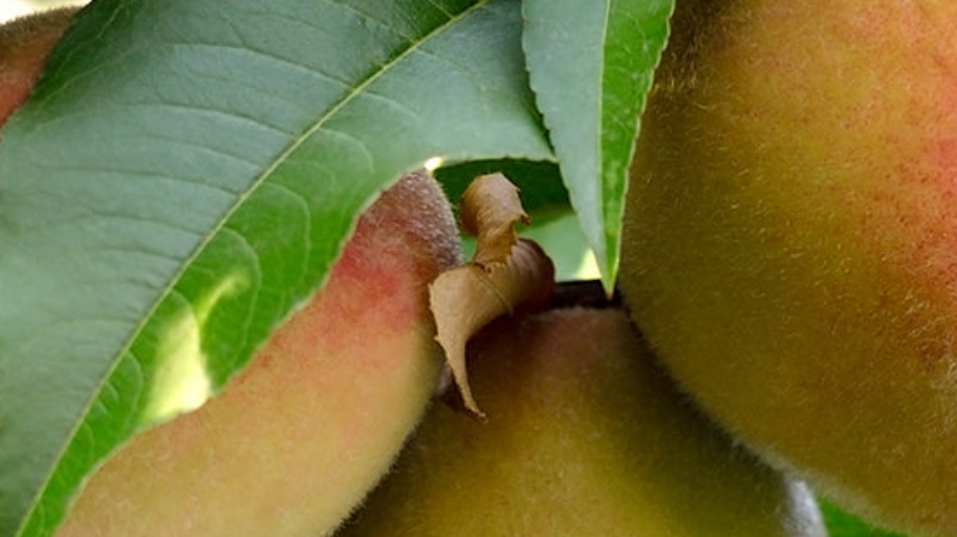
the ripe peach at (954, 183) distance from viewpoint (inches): 14.6
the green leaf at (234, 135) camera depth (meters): 0.356
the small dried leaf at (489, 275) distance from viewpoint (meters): 0.400
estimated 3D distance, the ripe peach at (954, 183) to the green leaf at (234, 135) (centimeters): 7.2
